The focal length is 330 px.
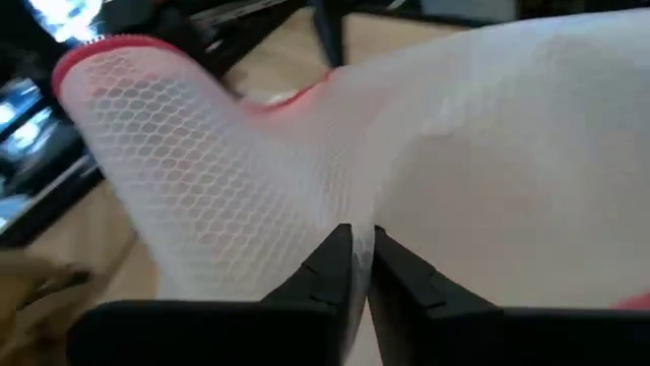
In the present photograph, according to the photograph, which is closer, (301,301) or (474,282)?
(301,301)

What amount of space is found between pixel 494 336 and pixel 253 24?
2.007ft

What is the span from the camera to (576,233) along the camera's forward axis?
0.507ft

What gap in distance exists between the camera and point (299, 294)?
6.2 centimetres

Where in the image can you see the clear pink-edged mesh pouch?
(457, 153)

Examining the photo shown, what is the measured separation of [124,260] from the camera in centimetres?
35.3

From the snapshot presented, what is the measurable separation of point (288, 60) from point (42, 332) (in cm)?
40.1

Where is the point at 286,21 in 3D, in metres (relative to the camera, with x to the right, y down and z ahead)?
(-0.070, -0.281, 0.559)

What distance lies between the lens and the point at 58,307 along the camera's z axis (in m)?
0.303

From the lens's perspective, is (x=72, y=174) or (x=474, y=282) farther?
(x=72, y=174)

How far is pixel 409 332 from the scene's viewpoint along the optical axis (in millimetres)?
63

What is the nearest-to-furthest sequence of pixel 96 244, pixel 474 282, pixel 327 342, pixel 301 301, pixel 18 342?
1. pixel 327 342
2. pixel 301 301
3. pixel 474 282
4. pixel 18 342
5. pixel 96 244

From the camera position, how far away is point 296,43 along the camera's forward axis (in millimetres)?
479

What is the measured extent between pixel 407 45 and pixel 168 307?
1.165ft

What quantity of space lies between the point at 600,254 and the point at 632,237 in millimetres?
15

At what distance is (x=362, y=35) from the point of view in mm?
397

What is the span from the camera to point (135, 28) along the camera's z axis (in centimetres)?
19.0

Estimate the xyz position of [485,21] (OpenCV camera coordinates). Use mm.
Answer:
(145, -151, 299)
